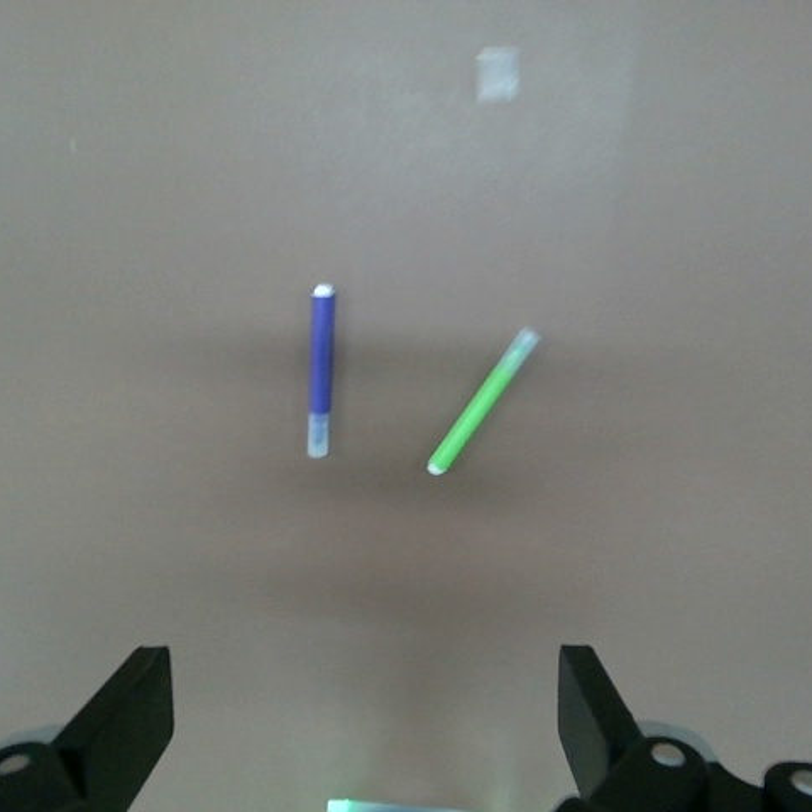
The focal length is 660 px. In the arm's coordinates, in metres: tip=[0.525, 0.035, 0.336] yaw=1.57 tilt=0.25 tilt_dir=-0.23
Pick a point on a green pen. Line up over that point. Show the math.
Green pen: at (491, 389)
Going straight down, the gripper lands at: (419, 344)
Gap right in the image ≈ 0.054 m
Gap up in the image ≈ -0.033 m
Image right, in the arm's axes = (cos(yaw), sin(yaw)) = (cos(1.57), sin(1.57)) = (0.001, 1.000)
Image up, in the arm's axes = (-sin(yaw), cos(yaw)) = (-1.000, 0.001)
Move = gap right · image right + gap up · image up = 0.054 · (0.001, 1.000) + (-0.033) · (-1.000, 0.001) = (0.033, 0.054) m
Goal = tip + move = (0.525, 0.035) + (0.033, 0.054) = (0.558, 0.089) m
Length of the move = √(0.033² + 0.054²) = 0.063 m
Lined up to begin with (within 0.02 m)? 0.063 ≥ 0.02, so no
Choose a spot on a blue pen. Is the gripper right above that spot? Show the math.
Blue pen: at (322, 337)
Going straight down, the gripper lands at: (419, 344)
Gap right in the image ≈ -0.073 m
Gap up in the image ≈ 0.007 m
Image right, in the arm's axes = (cos(yaw), sin(yaw)) = (cos(1.57), sin(1.57)) = (0.001, 1.000)
Image up, in the arm's axes = (-sin(yaw), cos(yaw)) = (-1.000, 0.001)
Move = gap right · image right + gap up · image up = -0.073 · (0.001, 1.000) + 0.007 · (-1.000, 0.001) = (-0.007, -0.073) m
Goal = tip + move = (0.525, 0.035) + (-0.007, -0.073) = (0.518, -0.038) m
Length of the move = √((-0.007)² + (-0.073)²) = 0.073 m
Lined up (within 0.02 m)? 0.073 ≥ 0.02, so no
